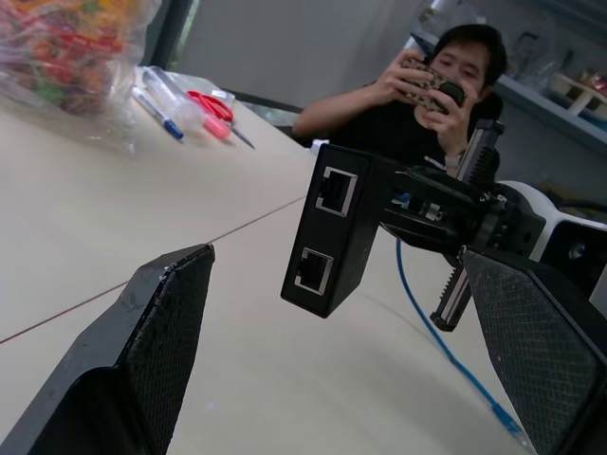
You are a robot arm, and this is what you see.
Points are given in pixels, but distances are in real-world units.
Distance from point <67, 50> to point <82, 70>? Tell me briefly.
My estimate is 0.021 m.

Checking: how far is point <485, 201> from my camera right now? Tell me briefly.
Around 0.171 m.

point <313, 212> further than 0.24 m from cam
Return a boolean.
False

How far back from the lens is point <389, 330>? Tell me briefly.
Close to 0.369 m.

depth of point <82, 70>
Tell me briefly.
Looks like 0.354 m.

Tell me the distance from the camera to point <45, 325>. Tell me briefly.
About 0.203 m.

